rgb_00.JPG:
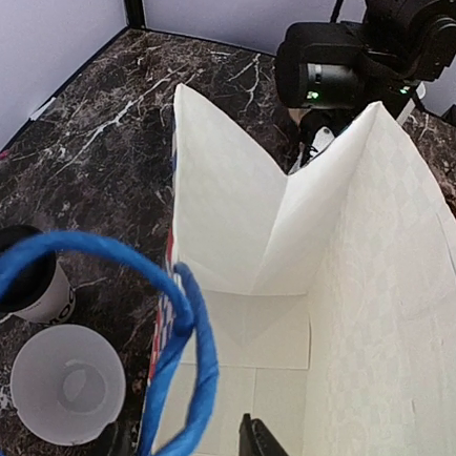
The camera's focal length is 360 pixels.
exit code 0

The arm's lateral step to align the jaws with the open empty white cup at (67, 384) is 11.9 cm left.
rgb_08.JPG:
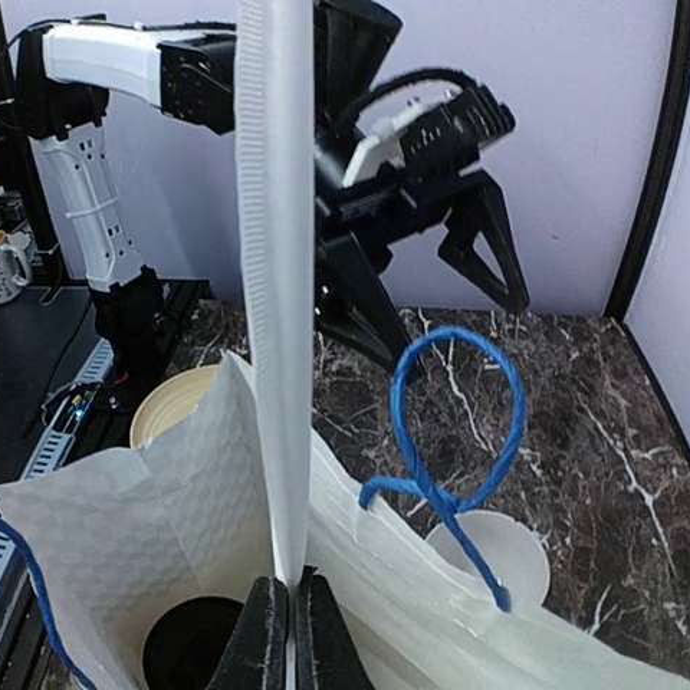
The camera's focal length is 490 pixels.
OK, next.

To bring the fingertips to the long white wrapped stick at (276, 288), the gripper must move 0.2 cm left, 6.4 cm up and 0.6 cm forward.
